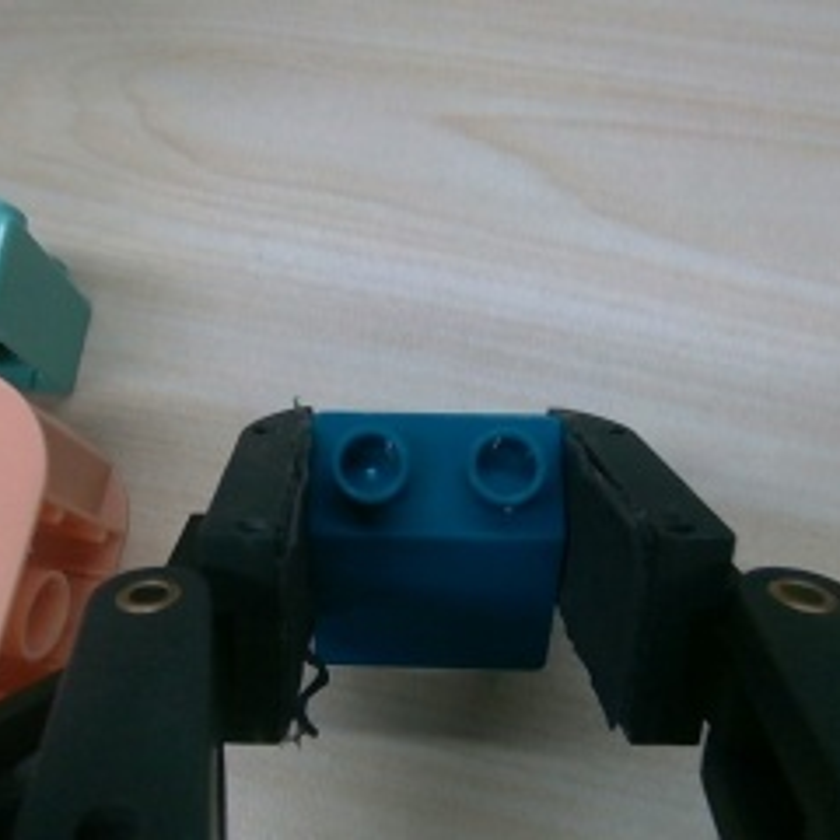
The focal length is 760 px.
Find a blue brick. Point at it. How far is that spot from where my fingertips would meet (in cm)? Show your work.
Where the fingertips would meet: at (426, 464), depth ~ 11.2 cm
Blue brick: at (435, 484), depth ~ 9.0 cm
Ahead = object depth - fingertip depth = 9.0 - 11.2 = -2.2 cm
Right of the fingertips ~ -0.1 cm
Down from the fingertips ~ 0.1 cm
Straight-line distance = sqrt(ahead**2 + right**2 + down**2) = sqrt((-2.2)**2 + (-0.1)**2 + 0.1**2) = 2.2 cm
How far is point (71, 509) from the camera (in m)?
0.11
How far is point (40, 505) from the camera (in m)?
0.10
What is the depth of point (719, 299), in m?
0.14
